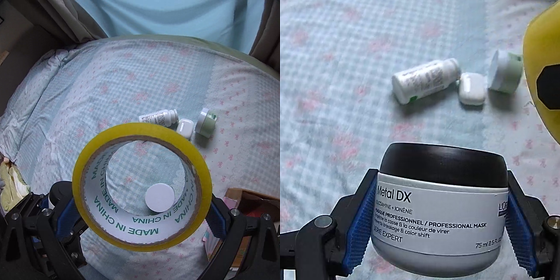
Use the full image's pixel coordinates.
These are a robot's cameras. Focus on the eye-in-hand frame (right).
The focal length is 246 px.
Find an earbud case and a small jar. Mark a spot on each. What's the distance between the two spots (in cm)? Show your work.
Earbud case: pixel (471, 95), depth ≈ 39.6 cm
Small jar: pixel (504, 76), depth ≈ 38.1 cm
Gap in the image plane ≈ 5.9 cm
Depth gap = 39.6 - 38.1 = 1.5 cm
Distance = √(gap in the image plane² + depth gap²) = √(5.9² + 1.5²) = 6.1 cm
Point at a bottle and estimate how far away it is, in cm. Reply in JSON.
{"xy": [423, 84], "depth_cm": 36.8}
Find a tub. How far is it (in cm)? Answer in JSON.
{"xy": [440, 211], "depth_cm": 7.3}
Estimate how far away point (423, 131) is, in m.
0.370
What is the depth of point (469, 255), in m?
0.073
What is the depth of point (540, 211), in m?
0.081
